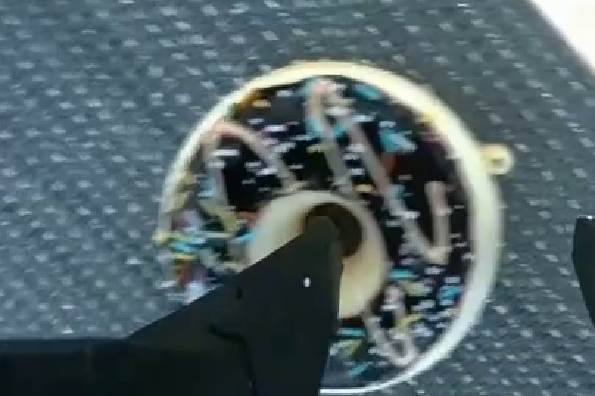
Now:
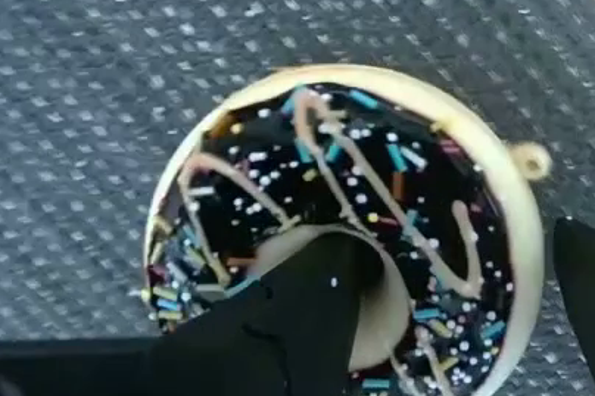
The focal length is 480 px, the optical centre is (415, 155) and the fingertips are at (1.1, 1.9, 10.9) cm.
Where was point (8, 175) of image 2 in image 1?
[22, 158]
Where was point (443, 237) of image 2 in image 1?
[422, 210]
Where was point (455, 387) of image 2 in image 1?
[417, 339]
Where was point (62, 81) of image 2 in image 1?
[74, 74]
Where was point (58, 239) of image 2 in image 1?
[66, 214]
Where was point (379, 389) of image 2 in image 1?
[353, 336]
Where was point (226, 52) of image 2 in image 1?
[216, 44]
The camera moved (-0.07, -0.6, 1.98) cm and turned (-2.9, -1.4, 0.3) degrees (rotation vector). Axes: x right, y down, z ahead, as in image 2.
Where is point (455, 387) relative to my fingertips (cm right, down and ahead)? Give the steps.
In image 1: (417, 339)
Lens distortion: small
Corrected for the turn = (417, 339) rotated by (2.9, 1.4, -0.3) degrees = (429, 312)
Shift in y = 312 − 387 = -75 px
Pixels from centre = 312 − 155 = 157 px
Depth = (focal length × move down − pixels from centre × move ahead) / shift = (480 × (-0.6) − 157 × 1.98) / (-75) = (-288 − 310.86) / (-75) = -598.86 / (-75) = 8.0 cm
Right of the camera = (x − centre x) × depth / focal length = (455 − 415) × 8.0 / 480 = 0.7 cm
Down from the camera = (y − centre y) × depth / focal length = (387 − 155) × 8.0 / 480 = 3.9 cm
From the fingertips = (right, down, depth) − fingertips = (0.7, 3.9, 8.0) − (1.1, 1.9, 10.9) = (-0.4, 2.0, -2.9) cm
Is that point where the fingertips would close? maybe
